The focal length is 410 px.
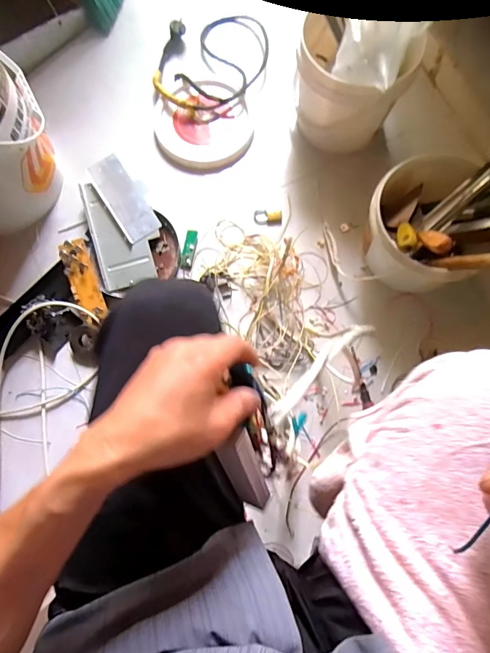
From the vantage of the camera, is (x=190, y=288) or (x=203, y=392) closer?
(x=203, y=392)

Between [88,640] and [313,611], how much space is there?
0.659ft

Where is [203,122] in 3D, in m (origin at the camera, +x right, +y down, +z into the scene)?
(-0.092, -0.458, 0.915)

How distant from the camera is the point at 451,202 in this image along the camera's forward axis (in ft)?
2.32

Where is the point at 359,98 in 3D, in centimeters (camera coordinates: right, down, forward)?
(20.2, -40.5, 72.6)

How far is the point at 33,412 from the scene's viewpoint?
30.94 inches

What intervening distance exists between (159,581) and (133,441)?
0.17 m

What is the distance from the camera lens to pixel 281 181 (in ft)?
2.98

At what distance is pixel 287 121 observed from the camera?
37.15 inches

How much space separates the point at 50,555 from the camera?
276 millimetres

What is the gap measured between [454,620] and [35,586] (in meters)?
0.31

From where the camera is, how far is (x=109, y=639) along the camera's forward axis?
333 mm

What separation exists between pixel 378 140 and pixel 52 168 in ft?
2.29

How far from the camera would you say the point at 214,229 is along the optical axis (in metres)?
0.87

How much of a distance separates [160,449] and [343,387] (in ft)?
1.89

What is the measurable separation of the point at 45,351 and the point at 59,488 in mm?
616

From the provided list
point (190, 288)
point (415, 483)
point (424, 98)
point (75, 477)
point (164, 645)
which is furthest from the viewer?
point (424, 98)

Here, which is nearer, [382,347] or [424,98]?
[382,347]

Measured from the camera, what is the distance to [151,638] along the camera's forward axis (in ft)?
1.06

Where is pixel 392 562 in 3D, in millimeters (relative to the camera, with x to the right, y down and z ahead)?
(125, 200, 348)

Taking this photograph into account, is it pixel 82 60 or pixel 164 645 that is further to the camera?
pixel 82 60

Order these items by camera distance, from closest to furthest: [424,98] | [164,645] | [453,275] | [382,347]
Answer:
[164,645] → [453,275] → [382,347] → [424,98]

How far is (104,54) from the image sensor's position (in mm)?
958
